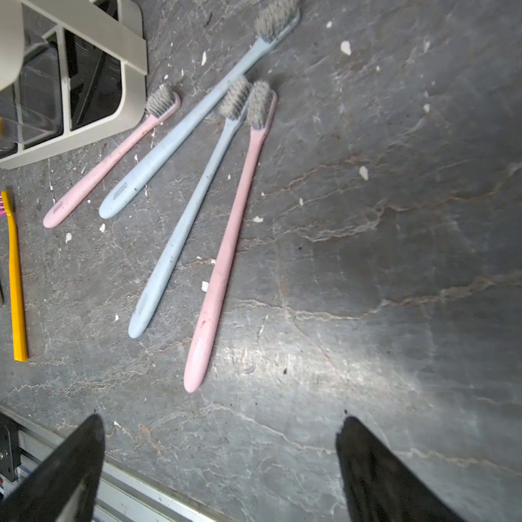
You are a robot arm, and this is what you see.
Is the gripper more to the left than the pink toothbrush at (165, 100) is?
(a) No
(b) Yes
a
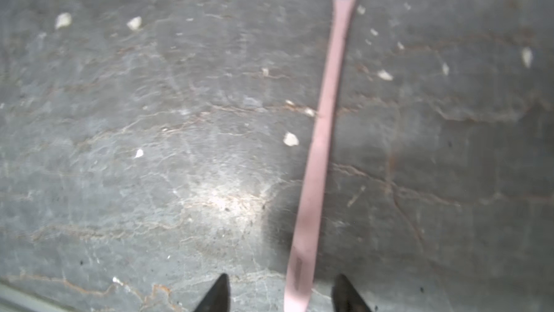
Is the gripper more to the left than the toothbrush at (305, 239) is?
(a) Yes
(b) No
a
